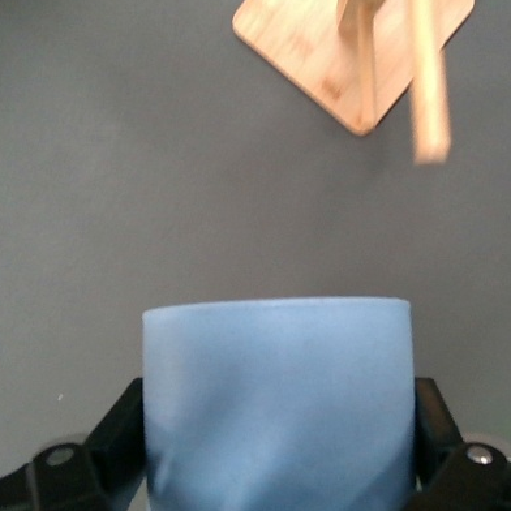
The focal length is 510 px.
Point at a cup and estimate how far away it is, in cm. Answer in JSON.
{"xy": [279, 399], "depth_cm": 10.4}
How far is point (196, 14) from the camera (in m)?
0.460
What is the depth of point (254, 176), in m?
0.494
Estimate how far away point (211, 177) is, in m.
0.495
